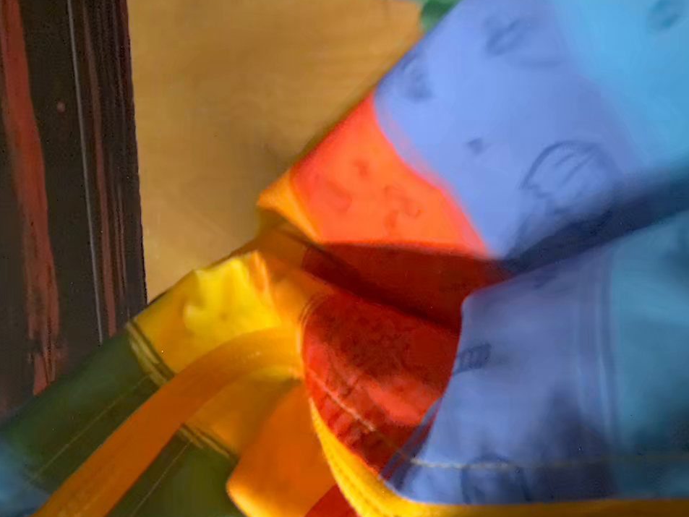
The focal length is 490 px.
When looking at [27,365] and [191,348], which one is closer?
[191,348]

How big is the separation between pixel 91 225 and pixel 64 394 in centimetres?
46.9

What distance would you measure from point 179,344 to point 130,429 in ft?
0.110

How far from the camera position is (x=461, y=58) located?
10.3cm

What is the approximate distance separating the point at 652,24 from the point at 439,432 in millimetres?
78

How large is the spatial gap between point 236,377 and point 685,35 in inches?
6.56

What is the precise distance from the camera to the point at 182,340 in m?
0.194

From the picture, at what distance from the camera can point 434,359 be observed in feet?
0.374

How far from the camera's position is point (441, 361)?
0.370 ft

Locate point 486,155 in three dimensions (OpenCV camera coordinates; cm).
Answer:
(3.4, -2.2, 11.2)

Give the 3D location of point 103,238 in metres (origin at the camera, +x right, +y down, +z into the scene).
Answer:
(-0.277, -0.016, 0.615)

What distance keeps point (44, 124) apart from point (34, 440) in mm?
485

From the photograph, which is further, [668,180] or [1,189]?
[1,189]

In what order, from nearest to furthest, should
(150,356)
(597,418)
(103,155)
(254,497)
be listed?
(597,418)
(254,497)
(150,356)
(103,155)

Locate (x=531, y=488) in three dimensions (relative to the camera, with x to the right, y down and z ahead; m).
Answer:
(0.034, 0.038, 0.079)

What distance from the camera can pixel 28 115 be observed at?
563 millimetres

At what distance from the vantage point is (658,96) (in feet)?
0.263

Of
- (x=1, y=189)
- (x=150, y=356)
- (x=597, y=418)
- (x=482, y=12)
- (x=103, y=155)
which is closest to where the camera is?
(x=597, y=418)

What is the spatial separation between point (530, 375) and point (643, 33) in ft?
0.187

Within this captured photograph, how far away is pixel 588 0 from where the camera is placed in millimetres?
82

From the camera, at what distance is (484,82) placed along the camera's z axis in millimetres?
102

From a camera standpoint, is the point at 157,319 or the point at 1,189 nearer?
the point at 157,319

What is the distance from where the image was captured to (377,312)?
138mm
